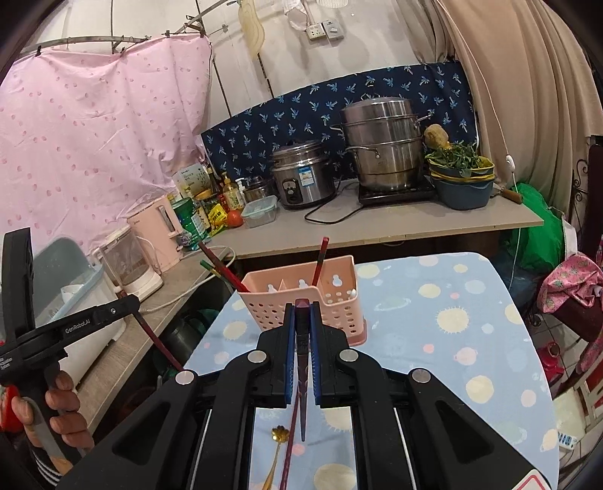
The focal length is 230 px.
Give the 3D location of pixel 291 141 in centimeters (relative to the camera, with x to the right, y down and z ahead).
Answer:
(-6.1, -56.4, 108.9)

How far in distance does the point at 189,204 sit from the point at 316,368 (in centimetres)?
93.3

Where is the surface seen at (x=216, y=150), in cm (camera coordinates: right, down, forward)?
(-50.3, -59.6, 120.3)

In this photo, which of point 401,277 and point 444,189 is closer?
point 401,277

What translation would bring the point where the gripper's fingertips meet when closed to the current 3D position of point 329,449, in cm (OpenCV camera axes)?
(3.4, 22.4, 9.8)

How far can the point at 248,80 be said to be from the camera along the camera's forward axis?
1019mm

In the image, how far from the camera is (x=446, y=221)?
576 millimetres

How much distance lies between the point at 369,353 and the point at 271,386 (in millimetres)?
329

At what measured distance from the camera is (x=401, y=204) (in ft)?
2.446

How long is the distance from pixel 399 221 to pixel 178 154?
1.103 meters

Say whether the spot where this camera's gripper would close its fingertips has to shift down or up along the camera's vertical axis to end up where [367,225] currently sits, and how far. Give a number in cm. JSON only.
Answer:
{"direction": "up", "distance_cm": 11.9}

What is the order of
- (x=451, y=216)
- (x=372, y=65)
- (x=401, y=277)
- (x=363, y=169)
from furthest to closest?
(x=372, y=65)
(x=363, y=169)
(x=451, y=216)
(x=401, y=277)

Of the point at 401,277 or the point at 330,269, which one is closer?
the point at 330,269

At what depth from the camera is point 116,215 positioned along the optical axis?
2.255 feet

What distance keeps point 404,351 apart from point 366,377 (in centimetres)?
32.3

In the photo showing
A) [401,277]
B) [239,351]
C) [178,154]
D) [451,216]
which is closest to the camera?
[239,351]

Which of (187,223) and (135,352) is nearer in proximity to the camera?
(135,352)

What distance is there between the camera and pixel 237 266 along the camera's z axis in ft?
2.992

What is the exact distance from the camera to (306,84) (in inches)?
38.76

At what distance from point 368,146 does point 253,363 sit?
746 mm

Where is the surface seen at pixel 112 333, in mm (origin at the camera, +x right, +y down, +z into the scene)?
(-502, 209, 433)

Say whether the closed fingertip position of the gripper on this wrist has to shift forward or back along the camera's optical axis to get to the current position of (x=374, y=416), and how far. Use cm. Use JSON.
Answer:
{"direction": "back", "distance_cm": 8.1}

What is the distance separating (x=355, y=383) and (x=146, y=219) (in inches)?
32.95

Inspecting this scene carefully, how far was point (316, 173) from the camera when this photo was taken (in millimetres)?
882

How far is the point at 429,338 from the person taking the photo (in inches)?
12.94

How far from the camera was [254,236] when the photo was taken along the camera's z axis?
0.845m

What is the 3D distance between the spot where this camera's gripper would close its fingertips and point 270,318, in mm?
261
